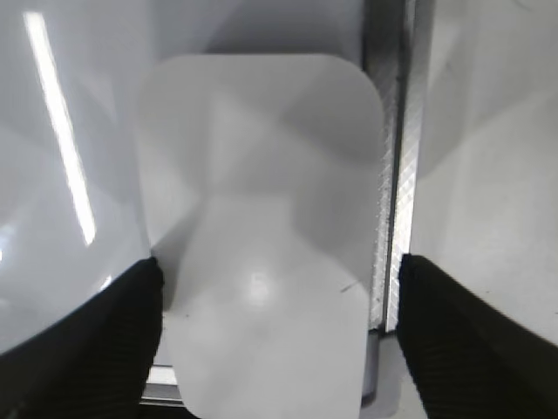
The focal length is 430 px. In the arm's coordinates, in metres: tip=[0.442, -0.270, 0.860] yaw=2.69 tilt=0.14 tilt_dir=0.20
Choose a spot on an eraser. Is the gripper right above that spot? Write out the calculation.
Eraser: at (261, 236)
Where the gripper would land: (276, 283)
Gap right in the image ≈ -0.004 m
Gap up in the image ≈ 0.017 m
Image right, in the arm's axes = (cos(yaw), sin(yaw)) = (cos(2.69), sin(2.69)) = (-0.900, 0.436)
Image up, in the arm's axes = (-sin(yaw), cos(yaw)) = (-0.436, -0.900)
Move = gap right × image right + gap up × image up = -0.004 × (-0.900, 0.436) + 0.017 × (-0.436, -0.900) = (-0.004, -0.017) m
Goal = tip + move = (0.442, -0.270) + (-0.004, -0.017) = (0.438, -0.287) m
Length of the move = √((-0.004)² + (-0.017)²) = 0.017 m
Lined up (within 0.02 m)? 0.017 < 0.02, so yes
